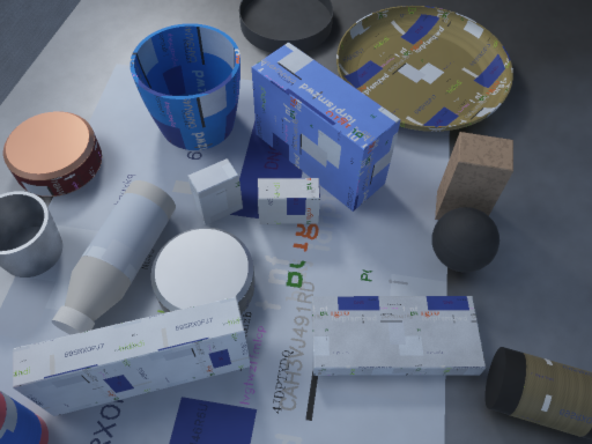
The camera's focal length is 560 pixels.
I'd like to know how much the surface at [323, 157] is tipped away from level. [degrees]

90°

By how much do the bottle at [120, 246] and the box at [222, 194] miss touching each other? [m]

0.018 m

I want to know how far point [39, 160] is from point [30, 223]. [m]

0.060 m

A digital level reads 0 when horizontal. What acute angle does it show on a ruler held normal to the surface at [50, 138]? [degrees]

90°

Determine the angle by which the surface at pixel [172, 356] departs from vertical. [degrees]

0°

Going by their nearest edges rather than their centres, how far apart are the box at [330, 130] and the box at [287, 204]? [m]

0.018 m

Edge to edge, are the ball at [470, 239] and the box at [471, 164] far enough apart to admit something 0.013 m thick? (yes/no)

No

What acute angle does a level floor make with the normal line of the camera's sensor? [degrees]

58°

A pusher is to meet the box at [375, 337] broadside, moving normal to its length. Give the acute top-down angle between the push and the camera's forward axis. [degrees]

0°

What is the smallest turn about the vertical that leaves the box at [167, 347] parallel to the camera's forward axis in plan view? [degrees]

74°

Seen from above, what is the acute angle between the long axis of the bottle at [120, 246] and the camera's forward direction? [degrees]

20°

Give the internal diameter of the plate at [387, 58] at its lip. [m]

0.189 m

